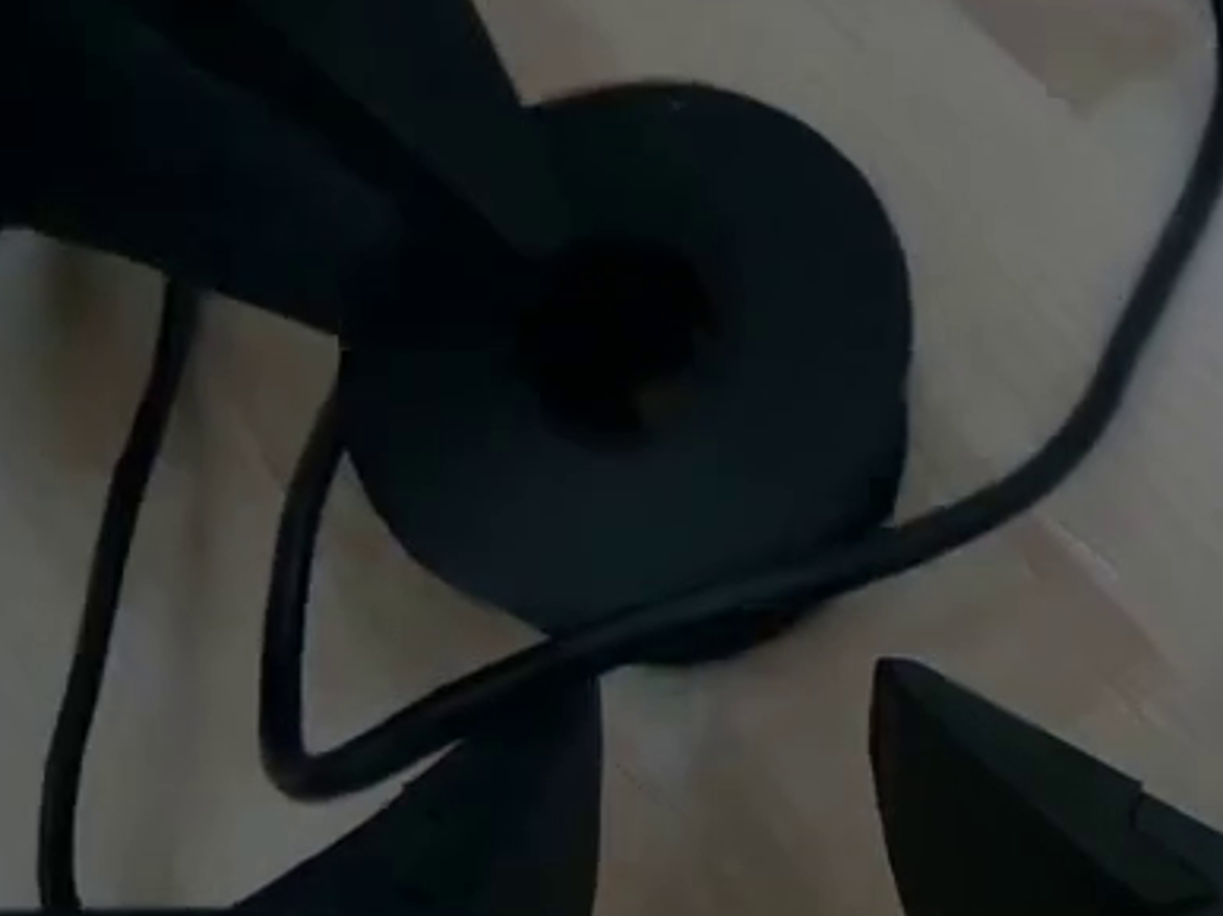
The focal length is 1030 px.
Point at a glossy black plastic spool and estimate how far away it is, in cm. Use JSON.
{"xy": [630, 450], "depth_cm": 11.9}
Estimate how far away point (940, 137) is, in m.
0.154
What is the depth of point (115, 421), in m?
0.179
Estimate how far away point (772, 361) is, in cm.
11.7
